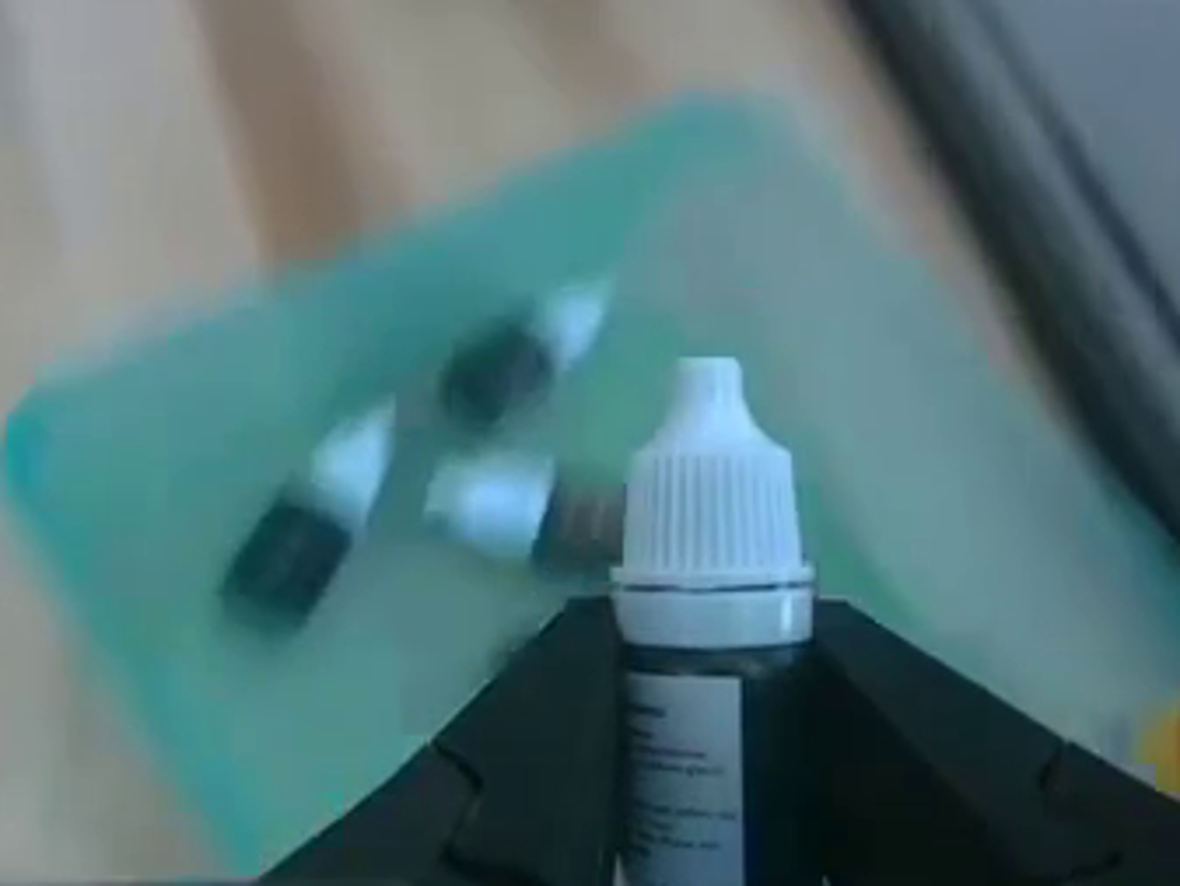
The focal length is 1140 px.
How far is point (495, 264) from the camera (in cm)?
25.0
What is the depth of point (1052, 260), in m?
0.36
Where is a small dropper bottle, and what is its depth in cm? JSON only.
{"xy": [709, 579], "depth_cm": 9.3}
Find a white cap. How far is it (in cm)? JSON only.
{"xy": [491, 492], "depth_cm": 24.7}
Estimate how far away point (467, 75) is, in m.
0.33
